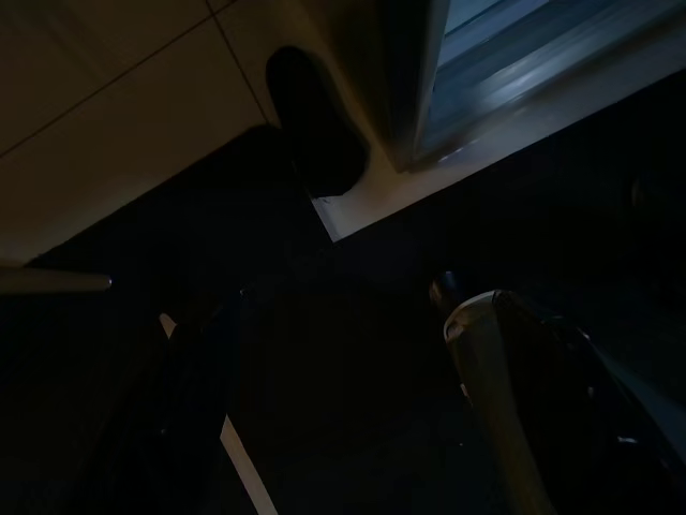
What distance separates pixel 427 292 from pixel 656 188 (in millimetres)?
326

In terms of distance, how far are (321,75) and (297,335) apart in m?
0.354

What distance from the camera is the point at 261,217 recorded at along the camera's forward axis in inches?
23.87

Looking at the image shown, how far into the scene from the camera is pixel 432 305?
0.589 metres

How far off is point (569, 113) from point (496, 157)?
109mm

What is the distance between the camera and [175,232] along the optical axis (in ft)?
2.021

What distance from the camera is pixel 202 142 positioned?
61.1cm

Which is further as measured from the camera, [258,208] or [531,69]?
[258,208]

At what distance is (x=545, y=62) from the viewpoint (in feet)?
1.554

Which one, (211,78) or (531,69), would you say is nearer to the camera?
(531,69)

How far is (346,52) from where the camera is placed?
0.576 metres

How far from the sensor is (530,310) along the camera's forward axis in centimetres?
9.4

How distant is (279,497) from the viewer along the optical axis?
0.610 metres

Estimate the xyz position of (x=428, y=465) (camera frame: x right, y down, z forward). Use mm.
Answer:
(111, 283, 591)

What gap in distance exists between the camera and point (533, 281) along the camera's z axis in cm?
57.9

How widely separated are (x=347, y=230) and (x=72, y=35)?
18.99 inches

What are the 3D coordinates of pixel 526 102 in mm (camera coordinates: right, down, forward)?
(236, -202, 571)

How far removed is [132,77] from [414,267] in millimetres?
477

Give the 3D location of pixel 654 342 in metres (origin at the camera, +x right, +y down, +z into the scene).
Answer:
(0.402, 0.113, 0.568)

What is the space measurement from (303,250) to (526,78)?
343 millimetres
